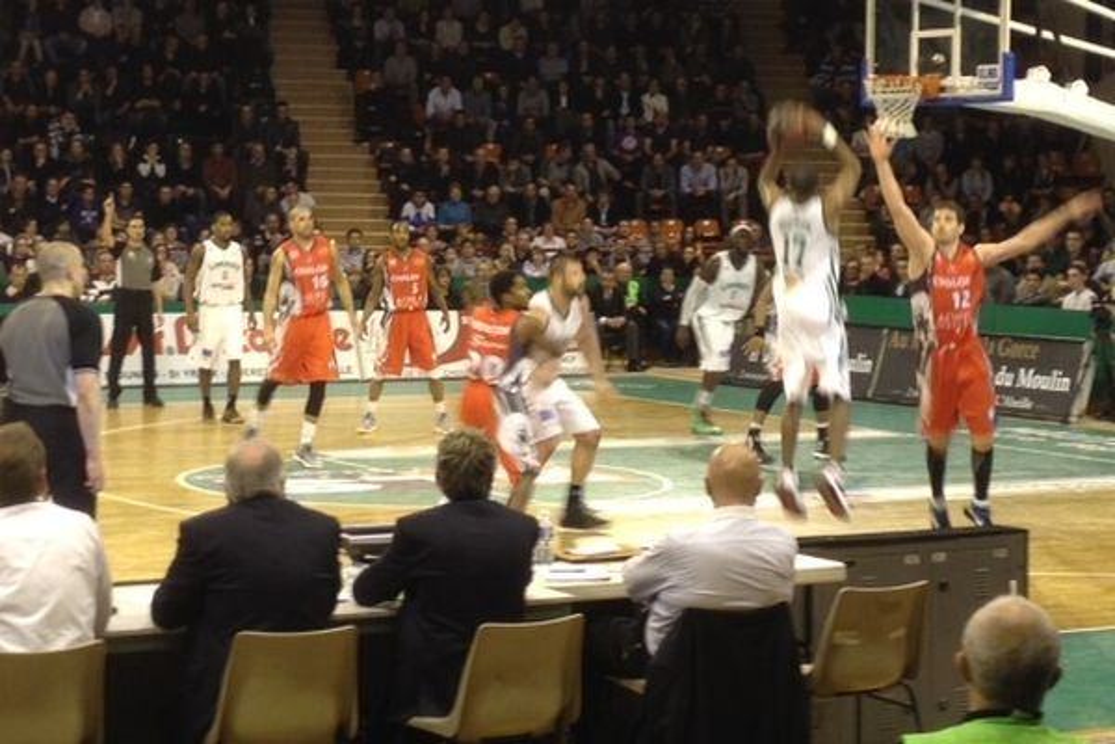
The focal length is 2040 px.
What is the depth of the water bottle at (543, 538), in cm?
857.0
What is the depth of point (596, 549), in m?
8.57
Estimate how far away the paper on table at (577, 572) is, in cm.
798.8
